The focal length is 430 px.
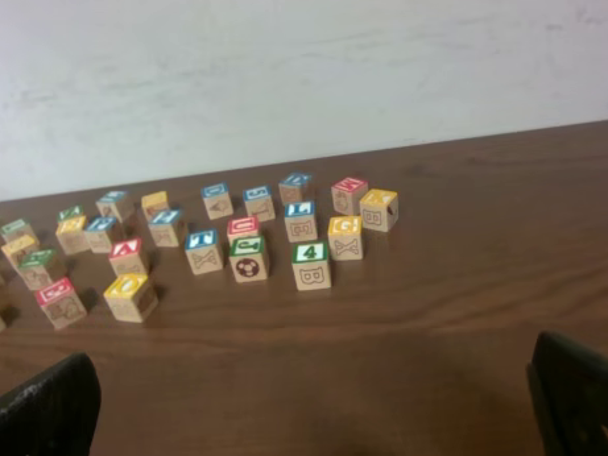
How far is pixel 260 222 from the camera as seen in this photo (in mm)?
490

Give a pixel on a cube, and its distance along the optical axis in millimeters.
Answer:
(127, 255), 417 millimeters

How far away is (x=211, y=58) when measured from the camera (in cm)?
55.4

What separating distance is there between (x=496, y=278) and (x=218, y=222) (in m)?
0.30

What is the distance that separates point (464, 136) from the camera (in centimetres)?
60.0

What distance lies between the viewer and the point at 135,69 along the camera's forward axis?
1.845ft

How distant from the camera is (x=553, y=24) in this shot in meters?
0.52

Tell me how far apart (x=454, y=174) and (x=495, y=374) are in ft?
0.96

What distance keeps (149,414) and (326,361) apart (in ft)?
0.42

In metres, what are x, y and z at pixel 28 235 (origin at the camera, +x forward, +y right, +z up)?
(0.512, -0.333, -0.009)

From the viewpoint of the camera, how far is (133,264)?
42.1cm

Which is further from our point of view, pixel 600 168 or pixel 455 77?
pixel 455 77

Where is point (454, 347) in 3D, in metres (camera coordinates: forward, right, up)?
(0.302, 0.106, -0.084)

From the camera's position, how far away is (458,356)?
0.967ft

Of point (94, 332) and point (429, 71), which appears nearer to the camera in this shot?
point (94, 332)

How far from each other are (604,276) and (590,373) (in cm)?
32.4

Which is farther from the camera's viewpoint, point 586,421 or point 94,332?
point 94,332

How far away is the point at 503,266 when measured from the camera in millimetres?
365
